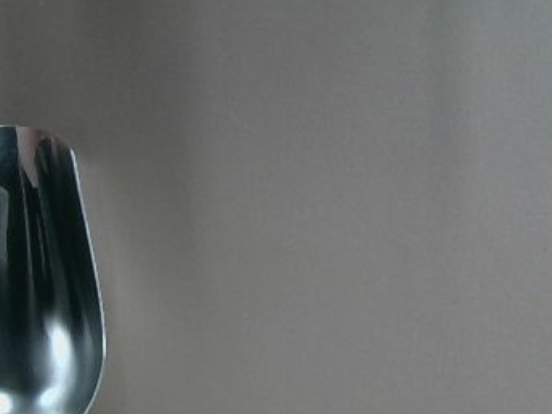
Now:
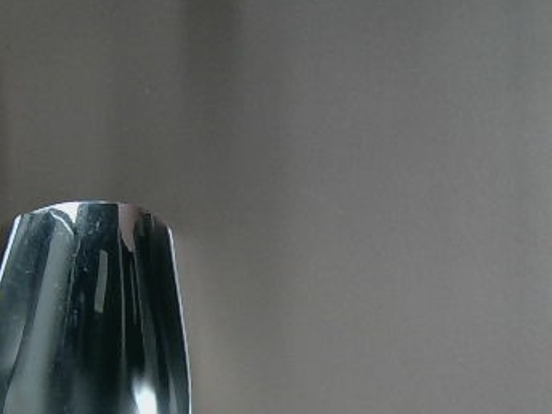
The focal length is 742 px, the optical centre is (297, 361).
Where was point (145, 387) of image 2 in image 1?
[57, 322]
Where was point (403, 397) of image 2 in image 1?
[327, 322]
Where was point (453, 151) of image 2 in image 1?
[369, 65]
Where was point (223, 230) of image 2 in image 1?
[132, 153]
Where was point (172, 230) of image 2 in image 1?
[75, 153]
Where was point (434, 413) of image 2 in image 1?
[359, 337]
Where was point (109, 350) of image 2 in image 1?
[16, 284]
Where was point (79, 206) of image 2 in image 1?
out of view
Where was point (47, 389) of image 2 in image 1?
out of view
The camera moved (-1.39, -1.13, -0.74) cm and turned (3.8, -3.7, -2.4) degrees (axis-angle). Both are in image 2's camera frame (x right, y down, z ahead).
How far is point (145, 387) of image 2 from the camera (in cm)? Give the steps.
Same point in image 1: (57, 322)
Lens distortion: small
Without the rotation = (57, 322) rotated by (-3.8, 3.7, 2.4) degrees = (110, 363)
Parallax in x = 110 - 145 = -35 px
Pixels from centre = 110 - 297 = -187 px
Depth = (focal length * move right - pixels from centre * move ahead) / parallax = (742 * (-1.39) - (-187) * (-0.74)) / (-35) = (-1031.38 - 138.38) / (-35) = -1169.76 / (-35) = 33.4 cm
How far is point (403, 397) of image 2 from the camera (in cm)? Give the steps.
Same point in image 1: (327, 322)
Lens distortion: small
Without the rotation = (327, 322) rotated by (-3.8, 3.7, 2.4) degrees = (376, 373)
Parallax in x = 376 - 403 = -27 px
Pixels from centre = 376 - 297 = 79 px
Depth = (focal length * move right - pixels from centre * move ahead) / parallax = (742 * (-1.39) - 79 * (-0.74)) / (-27) = (-1031.38 - (-58.46)) / (-27) = -972.92 / (-27) = 36.0 cm
